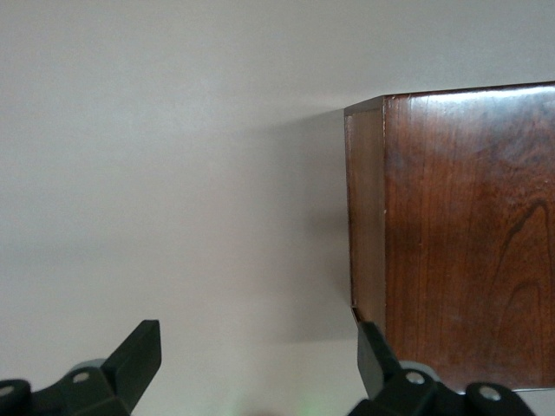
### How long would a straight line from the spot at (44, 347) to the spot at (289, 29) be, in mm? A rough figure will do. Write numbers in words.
Seven hundred eleven millimetres

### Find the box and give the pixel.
(459, 235)

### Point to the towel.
Can't see any towel

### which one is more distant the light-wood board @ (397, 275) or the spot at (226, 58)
Not in this picture

